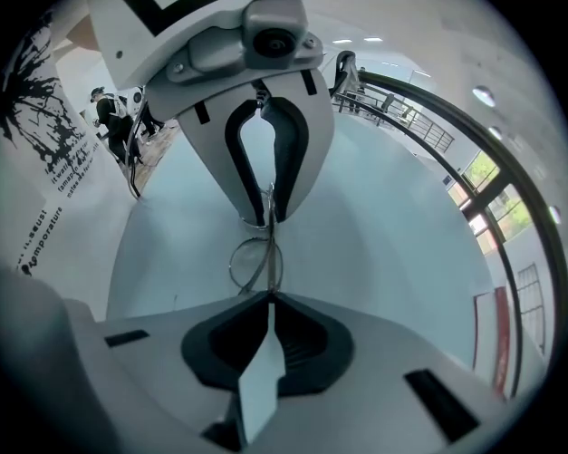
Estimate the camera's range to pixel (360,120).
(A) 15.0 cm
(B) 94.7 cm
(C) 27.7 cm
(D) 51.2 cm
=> D
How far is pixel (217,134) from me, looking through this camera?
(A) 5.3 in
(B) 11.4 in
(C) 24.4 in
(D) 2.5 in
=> D
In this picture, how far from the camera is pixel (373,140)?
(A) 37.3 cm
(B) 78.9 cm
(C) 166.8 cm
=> A
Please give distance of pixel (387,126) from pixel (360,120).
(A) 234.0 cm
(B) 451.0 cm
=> B
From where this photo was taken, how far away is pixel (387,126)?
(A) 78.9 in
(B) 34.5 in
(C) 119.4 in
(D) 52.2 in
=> C
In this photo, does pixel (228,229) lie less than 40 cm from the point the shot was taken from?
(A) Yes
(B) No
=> A
